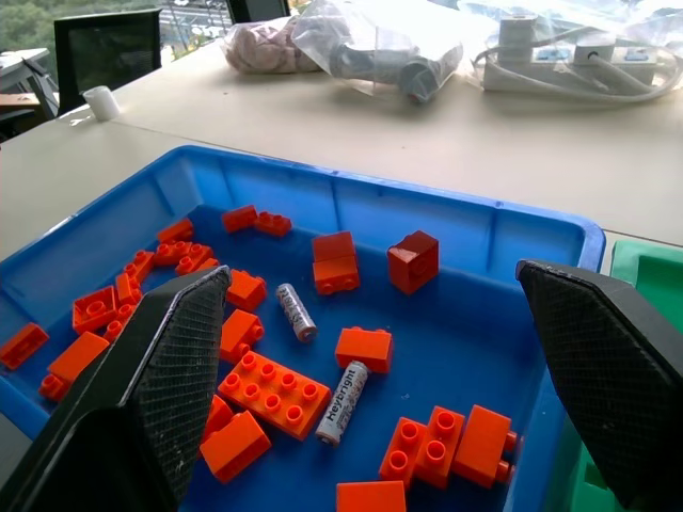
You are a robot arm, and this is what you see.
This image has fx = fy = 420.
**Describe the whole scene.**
A blue tray on a pale table holds many red-orange toy bricks and two small batteries. Two black gripper fingers reach in from the sides, and part of a green container shows at the right. Clear plastic bags with various items sit further back on the table.

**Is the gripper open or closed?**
The gripper is open.

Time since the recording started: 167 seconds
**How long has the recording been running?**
167 seconds

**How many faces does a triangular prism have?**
Five faces

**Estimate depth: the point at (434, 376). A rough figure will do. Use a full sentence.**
The point at (434, 376) sits 22 centimeters from the camera.

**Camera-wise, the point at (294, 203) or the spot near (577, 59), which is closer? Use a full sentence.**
Between the point at (294, 203) and the spot near (577, 59), the one closer to the camera is the point at (294, 203).

